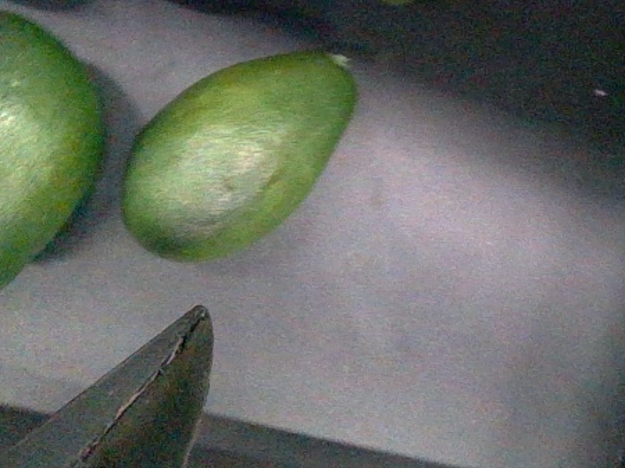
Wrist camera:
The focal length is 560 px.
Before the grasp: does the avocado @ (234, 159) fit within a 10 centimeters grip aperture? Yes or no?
yes
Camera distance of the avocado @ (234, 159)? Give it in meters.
Looks like 0.165 meters.
